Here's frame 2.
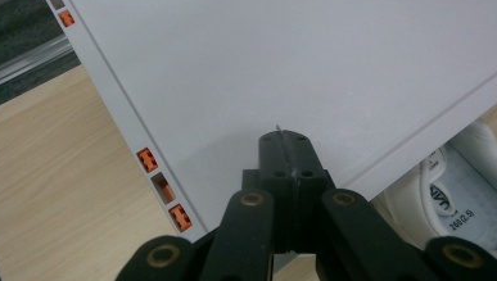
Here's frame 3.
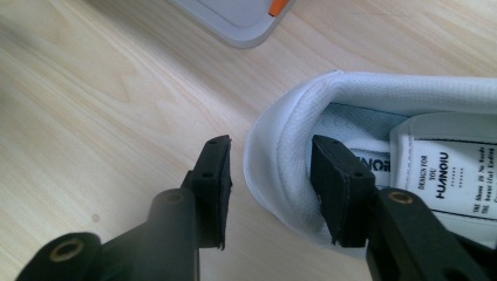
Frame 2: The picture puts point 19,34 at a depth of 121.9 centimetres.
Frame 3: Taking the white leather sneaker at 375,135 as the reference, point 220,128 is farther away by 4.6 centimetres.
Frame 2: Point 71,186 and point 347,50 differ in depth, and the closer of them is point 347,50.
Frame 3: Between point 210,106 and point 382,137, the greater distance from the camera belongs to point 210,106.
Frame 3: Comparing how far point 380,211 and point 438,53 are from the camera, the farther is point 438,53.
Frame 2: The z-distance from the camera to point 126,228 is 26.5 centimetres.
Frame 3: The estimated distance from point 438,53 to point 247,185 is 17.2 centimetres.
